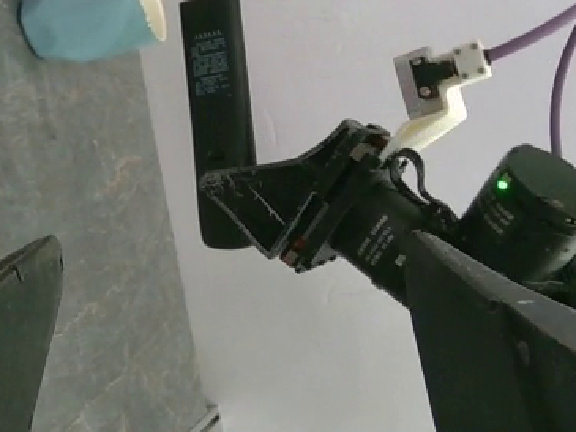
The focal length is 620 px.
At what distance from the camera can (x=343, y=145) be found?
0.364 m

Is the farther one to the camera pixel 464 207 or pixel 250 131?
pixel 464 207

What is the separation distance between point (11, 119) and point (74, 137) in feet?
0.391

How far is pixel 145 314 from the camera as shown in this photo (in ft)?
2.209

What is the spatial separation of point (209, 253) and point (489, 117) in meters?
0.430

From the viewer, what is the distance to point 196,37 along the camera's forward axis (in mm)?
432

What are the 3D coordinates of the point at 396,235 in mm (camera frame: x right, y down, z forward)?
(62, 11, 366)

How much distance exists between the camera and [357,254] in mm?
377

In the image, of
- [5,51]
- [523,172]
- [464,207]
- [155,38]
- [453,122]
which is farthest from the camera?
[464,207]

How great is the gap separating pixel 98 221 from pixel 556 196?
0.423m

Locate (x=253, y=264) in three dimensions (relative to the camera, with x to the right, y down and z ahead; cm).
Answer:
(-5.0, 6.6, 87.1)

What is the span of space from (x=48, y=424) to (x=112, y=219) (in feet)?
0.821

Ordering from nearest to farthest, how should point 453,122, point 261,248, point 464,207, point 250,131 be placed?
1. point 453,122
2. point 261,248
3. point 250,131
4. point 464,207

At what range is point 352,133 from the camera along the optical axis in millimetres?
362

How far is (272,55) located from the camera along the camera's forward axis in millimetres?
896

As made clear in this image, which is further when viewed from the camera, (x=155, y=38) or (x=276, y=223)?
(x=155, y=38)

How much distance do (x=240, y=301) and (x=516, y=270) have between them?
1.901 feet

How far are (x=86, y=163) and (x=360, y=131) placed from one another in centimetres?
33.5

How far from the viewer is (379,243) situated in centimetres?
36.9

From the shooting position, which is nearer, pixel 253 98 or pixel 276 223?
pixel 276 223

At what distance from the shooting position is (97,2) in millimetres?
489

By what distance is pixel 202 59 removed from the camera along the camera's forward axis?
0.432 meters

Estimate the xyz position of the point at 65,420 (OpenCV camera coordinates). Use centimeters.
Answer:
(-16.3, 14.9, 45.0)
